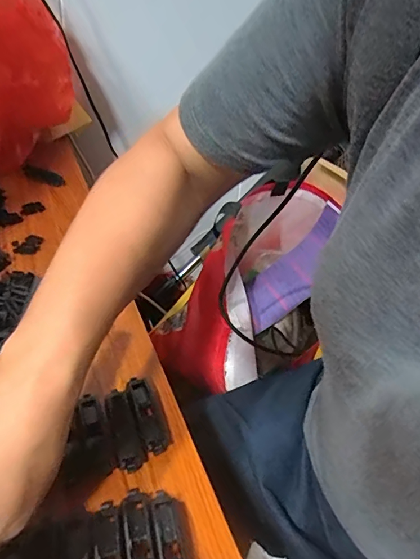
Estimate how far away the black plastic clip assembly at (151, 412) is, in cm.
35.0
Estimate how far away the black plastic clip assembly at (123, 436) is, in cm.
33.9
